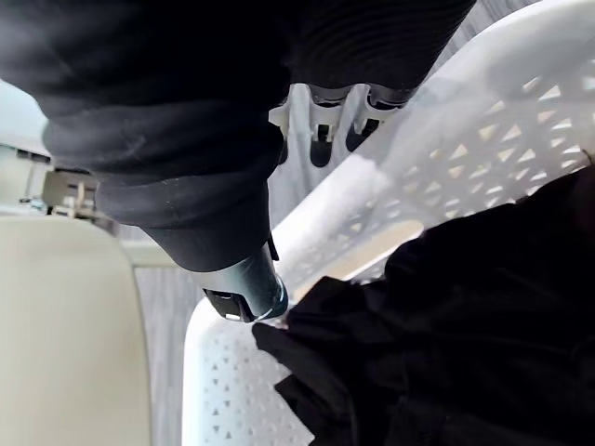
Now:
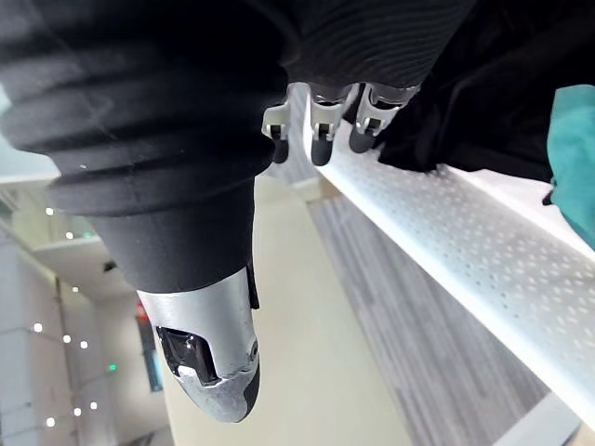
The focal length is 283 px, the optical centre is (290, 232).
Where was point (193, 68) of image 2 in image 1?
on the gripper
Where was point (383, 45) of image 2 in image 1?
on the gripper
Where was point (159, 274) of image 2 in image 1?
on the gripper
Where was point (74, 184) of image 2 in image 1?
on the gripper
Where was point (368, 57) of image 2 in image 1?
on the gripper
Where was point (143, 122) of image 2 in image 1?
on the gripper
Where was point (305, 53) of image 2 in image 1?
on the gripper
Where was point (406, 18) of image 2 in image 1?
on the gripper
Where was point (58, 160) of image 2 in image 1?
on the gripper
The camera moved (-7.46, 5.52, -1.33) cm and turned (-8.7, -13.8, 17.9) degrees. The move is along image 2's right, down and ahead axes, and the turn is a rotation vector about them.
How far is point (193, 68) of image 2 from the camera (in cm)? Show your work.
Same point in image 1: it moves with the camera, so can't triangulate
Depth ≈ 4.0 cm
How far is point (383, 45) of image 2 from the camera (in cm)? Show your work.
Same point in image 1: it moves with the camera, so can't triangulate
Depth ≈ 6.5 cm
